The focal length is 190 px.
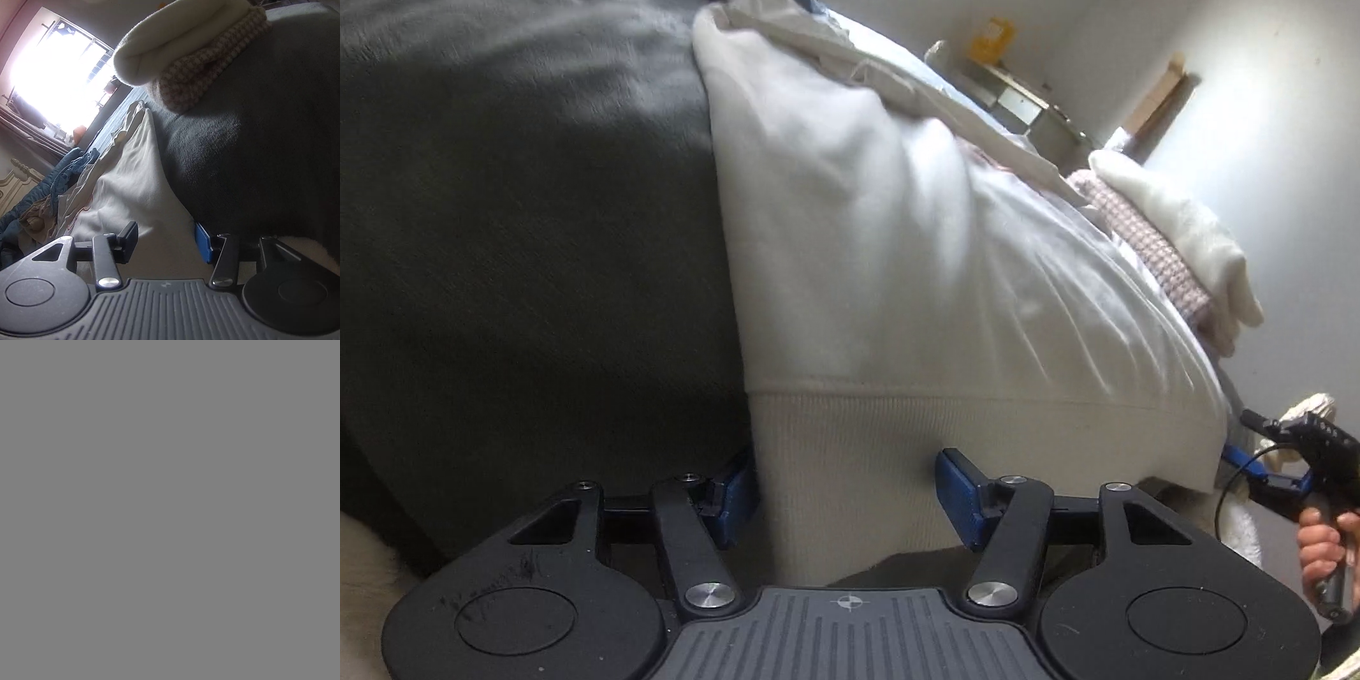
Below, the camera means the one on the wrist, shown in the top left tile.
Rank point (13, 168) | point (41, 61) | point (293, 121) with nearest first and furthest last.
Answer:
point (293, 121) → point (13, 168) → point (41, 61)

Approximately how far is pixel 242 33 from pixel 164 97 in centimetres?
15.4

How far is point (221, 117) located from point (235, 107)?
0.018m

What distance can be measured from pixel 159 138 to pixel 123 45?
14.6 centimetres

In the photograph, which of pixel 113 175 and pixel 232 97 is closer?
pixel 232 97

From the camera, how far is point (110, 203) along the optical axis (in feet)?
0.919

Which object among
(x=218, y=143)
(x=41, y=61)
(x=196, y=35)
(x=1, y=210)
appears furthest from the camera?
(x=41, y=61)

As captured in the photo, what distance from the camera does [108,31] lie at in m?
1.815

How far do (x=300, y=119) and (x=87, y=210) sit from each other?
399 mm

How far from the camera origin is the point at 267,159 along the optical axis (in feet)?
0.435

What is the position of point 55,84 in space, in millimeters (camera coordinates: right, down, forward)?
(-1752, -1344, 2462)

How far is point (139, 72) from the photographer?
0.239 m

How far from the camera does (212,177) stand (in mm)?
168

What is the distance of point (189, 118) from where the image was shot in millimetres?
243

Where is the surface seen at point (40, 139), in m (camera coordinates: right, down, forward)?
(-1.712, -0.430, 2.175)

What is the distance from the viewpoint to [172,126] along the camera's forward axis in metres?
0.272

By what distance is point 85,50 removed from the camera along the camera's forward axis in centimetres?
238.0

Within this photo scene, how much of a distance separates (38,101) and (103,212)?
3134 mm

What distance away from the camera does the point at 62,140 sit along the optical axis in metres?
2.530

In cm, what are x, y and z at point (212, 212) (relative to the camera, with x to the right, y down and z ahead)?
(3.5, 3.5, 15.7)

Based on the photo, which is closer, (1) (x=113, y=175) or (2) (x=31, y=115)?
(1) (x=113, y=175)

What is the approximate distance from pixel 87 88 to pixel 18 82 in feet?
4.046

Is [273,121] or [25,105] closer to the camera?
[273,121]
